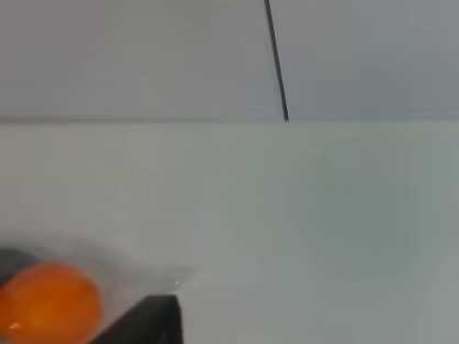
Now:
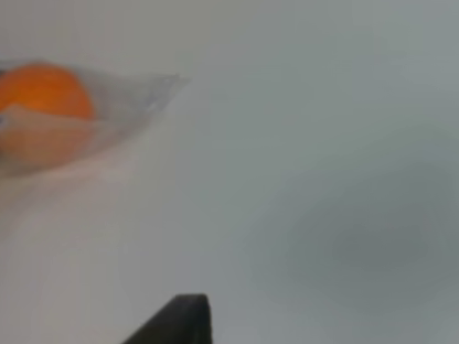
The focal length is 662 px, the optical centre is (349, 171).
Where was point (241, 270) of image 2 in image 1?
out of view
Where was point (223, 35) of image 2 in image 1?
[227, 224]
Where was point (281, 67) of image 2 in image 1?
[280, 272]
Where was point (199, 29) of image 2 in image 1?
[205, 213]
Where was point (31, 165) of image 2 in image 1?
out of view
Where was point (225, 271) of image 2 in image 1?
out of view
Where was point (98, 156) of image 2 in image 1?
out of view
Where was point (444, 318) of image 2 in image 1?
out of view
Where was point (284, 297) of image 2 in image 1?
out of view
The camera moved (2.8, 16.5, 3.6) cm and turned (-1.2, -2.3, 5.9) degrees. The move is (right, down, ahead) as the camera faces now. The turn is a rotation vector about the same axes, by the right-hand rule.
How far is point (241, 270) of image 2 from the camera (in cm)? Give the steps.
Match in image 1: out of view, so can't triangulate
Depth by eye ~ 42.2 cm
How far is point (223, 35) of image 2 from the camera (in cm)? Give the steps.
Match in image 1: (227, 224)
Lens distortion: small
Without the rotation = (227, 224) rotated by (1.2, 2.3, -5.9) degrees = (260, 221)
Shift in y = 221 - 35 = 186 px
Pixels from centre = 221 - 171 = 50 px
Depth = (focal length * move down - pixels from centre * move ahead) / shift = (662 * 16.5 - 50 * 3.6) / 186 = (10923 - 180) / 186 = 10743 / 186 = 57.8 cm
